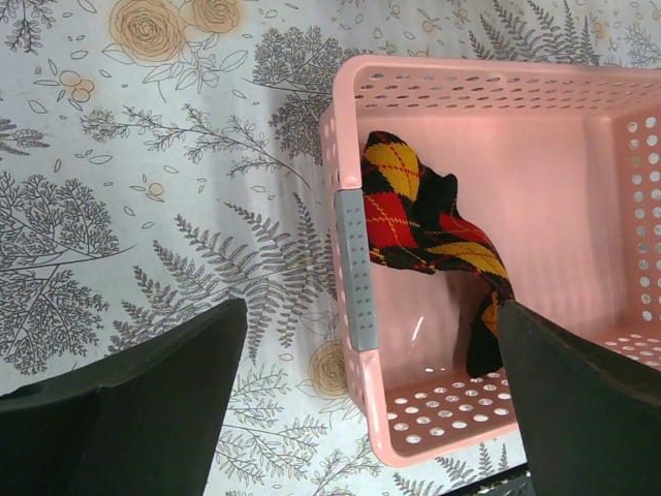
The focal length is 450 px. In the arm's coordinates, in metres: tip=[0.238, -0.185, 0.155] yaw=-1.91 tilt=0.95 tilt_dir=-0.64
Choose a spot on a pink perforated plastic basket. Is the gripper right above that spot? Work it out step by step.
Pink perforated plastic basket: at (564, 140)
Where the gripper would land: (287, 284)
Error right in the image ≈ 0.229 m
Error up in the image ≈ 0.117 m
Image right, in the arm's axes = (cos(yaw), sin(yaw)) = (cos(-1.91), sin(-1.91)) = (-0.333, -0.943)
Image up, in the arm's axes = (-sin(yaw), cos(yaw)) = (0.943, -0.333)
Move = error right × image right + error up × image up = 0.229 × (-0.333, -0.943) + 0.117 × (0.943, -0.333) = (0.034, -0.255) m
New position = tip + move = (0.238, -0.185) + (0.034, -0.255) = (0.272, -0.440) m
Distance to move = √(0.034² + (-0.255)²) = 0.257 m
Lined up (within 0.02 m)? 0.257 ≥ 0.02, so no
